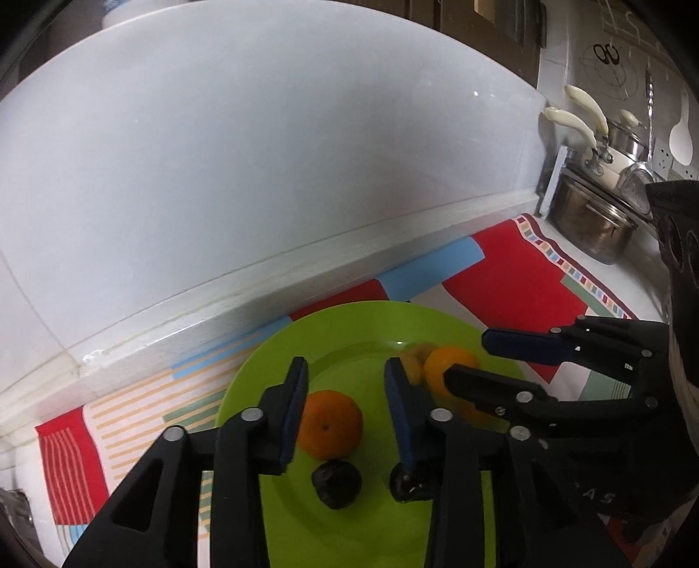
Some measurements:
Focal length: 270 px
Work out how far the surface at column 518, row 203 is from the camera's viewpoint. Answer in centimetres. -> 36.4 cm
Distance of the surface at column 203, row 429 from the lens in centimetres? -> 15.0 cm
What's the distance from my viewpoint to the surface at column 321, row 168 in centimetres? -> 17.1 cm
I need to know: is the surface at column 294, row 80 nearer the camera than the surface at column 513, row 198 is? (yes/no) -> yes
Quick check: how far is the surface at column 321, row 168 from the surface at column 464, row 197 in centimetres? -> 20.5 cm
Would you say the surface at column 464, row 197 lies more than 20 cm from where the camera is? (yes/no) -> yes
distance from camera to the surface at column 346, row 281 in centimetres? -> 23.1 cm
